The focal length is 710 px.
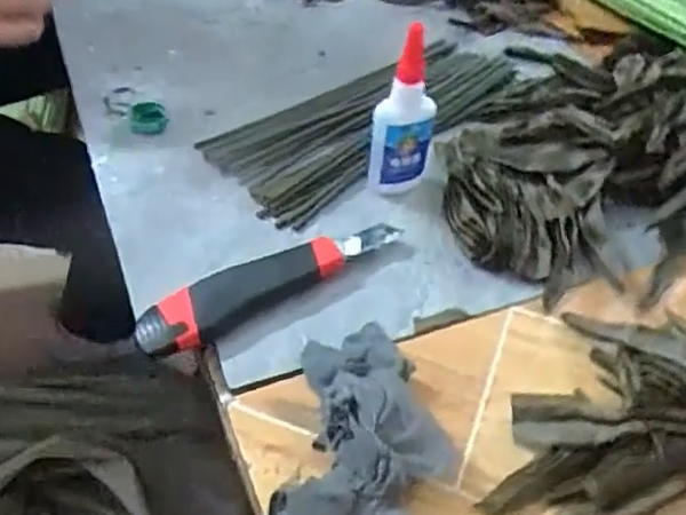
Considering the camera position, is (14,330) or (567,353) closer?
(567,353)

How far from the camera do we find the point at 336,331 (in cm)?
45.3

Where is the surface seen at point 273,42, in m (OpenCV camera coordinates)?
(-0.066, -0.204, 0.678)

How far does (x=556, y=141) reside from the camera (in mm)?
563

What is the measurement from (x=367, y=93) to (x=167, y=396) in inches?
21.65

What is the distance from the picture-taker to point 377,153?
0.518 meters

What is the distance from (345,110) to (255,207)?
129 mm

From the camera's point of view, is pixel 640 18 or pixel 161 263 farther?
pixel 640 18

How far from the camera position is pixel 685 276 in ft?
1.641

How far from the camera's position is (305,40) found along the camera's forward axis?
0.676 meters

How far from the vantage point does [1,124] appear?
32.46 inches

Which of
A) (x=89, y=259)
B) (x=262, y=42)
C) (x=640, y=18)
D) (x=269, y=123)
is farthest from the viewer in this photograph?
(x=89, y=259)

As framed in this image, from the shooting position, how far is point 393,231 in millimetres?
505

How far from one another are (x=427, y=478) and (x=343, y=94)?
36.2 cm

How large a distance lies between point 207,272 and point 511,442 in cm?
21.4

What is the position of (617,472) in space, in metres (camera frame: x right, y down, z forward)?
(0.144, 0.112, 0.373)

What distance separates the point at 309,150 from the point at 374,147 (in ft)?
0.205

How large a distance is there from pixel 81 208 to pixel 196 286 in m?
0.410

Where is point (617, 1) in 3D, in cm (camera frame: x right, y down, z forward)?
(29.4, -27.3, 76.3)

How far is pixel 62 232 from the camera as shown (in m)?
0.816

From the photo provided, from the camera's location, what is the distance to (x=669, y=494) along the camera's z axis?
1.189ft

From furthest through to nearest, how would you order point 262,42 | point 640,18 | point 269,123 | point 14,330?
point 14,330 → point 640,18 → point 262,42 → point 269,123

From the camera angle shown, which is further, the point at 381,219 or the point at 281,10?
the point at 281,10
